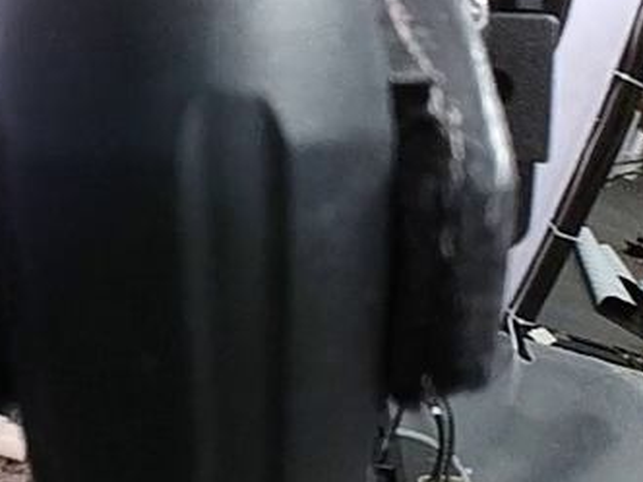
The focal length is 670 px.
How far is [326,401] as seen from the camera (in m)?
0.047

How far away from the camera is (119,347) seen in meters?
0.041

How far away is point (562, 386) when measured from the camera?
2.549 feet

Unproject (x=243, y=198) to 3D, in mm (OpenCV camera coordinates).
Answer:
(-5, -3, 39)

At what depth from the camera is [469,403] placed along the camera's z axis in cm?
67.8

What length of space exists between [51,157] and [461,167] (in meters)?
0.026

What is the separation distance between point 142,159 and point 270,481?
2.5 centimetres

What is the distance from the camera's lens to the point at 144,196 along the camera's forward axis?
0.124 feet

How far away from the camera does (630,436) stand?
28.75 inches

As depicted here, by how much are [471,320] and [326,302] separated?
11 millimetres

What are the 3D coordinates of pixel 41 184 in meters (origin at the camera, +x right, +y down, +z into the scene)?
(-0.017, -0.004, 0.038)

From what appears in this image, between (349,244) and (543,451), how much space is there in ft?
2.230

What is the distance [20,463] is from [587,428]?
23.83 inches

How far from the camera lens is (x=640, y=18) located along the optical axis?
2.231 ft

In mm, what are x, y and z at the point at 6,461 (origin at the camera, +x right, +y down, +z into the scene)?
(-222, 158, 418)

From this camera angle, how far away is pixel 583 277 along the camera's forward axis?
12.278 feet

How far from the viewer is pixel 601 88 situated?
72.0cm
